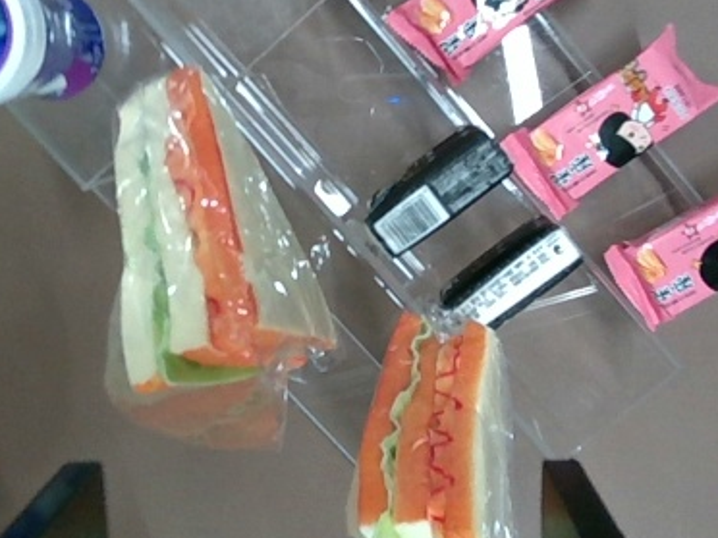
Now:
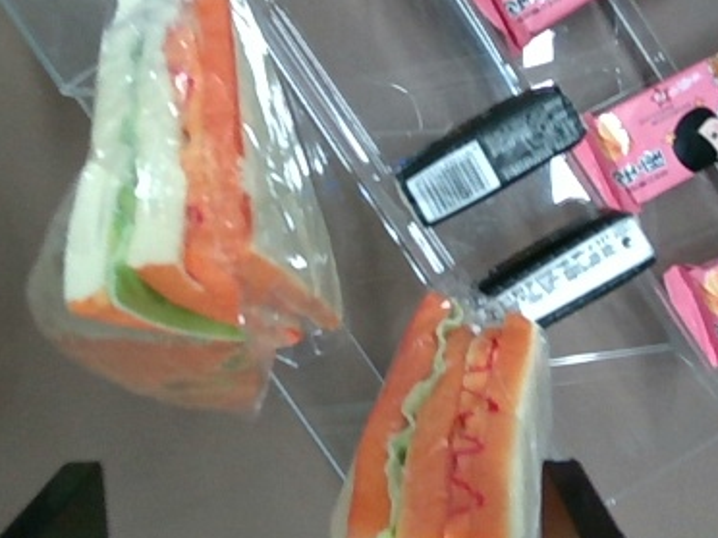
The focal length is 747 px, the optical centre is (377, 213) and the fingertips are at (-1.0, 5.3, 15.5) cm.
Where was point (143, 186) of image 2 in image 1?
[171, 285]
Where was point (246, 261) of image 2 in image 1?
[257, 334]
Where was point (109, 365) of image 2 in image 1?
[166, 424]
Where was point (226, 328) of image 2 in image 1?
[246, 370]
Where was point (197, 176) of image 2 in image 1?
[210, 272]
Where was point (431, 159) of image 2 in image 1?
[391, 203]
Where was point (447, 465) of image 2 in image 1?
[426, 455]
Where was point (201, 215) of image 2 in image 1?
[218, 303]
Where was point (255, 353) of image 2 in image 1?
[272, 391]
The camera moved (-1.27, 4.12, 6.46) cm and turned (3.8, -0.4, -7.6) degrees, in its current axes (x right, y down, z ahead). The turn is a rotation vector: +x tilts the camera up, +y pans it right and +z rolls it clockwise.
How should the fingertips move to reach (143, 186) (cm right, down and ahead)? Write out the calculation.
Match in image 1: (171, 285)
Lens distortion: small
Without the rotation = (171, 285) rotated by (-3.8, 0.4, 7.6) degrees = (164, 307)
Shift in y = 307 - 186 = 121 px
Pixels from centre = 307 - 213 = 94 px
Depth = (focal length × move down - pixels from centre × move ahead) / shift = (747 × 4.12 - 94 × 6.46) / 121 = (3077.64 - 607.24) / 121 = 2470.4 / 121 = 20.4 cm
Right of the camera = (x - centre x) × depth / focal length = (143 - 377) × 20.4 / 747 = -6.4 cm
Down from the camera = (y - centre y) × depth / focal length = (186 - 213) × 20.4 / 747 = -0.7 cm
Offset = (right, down, depth) - fingertips = (-6.4, -0.7, 20.4) - (-1.0, 5.3, 15.5) = (-5.4, -6.0, 4.9) cm
Between the fingers? no
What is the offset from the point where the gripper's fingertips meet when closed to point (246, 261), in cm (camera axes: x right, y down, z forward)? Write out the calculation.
Match in image 1: (257, 334)
Lens distortion: small
Without the rotation = (257, 334) rotated by (-3.8, 0.4, 7.6) degrees = (242, 368)
Shift in y = 368 - 261 = 107 px
Pixels from centre = 368 - 213 = 155 px
Depth = (focal length × move down - pixels from centre × move ahead) / shift = (747 × 4.12 - 155 × 6.46) / 107 = (3077.64 - 1001.3) / 107 = 2076.34 / 107 = 19.4 cm
Right of the camera = (x - centre x) × depth / focal length = (246 - 377) × 19.4 / 747 = -3.4 cm
Down from the camera = (y - centre y) × depth / focal length = (261 - 213) × 19.4 / 747 = 1.2 cm
Offset = (right, down, depth) - fingertips = (-3.4, 1.2, 19.4) - (-1.0, 5.3, 15.5) = (-2.4, -4.1, 3.9) cm
Between the fingers? no
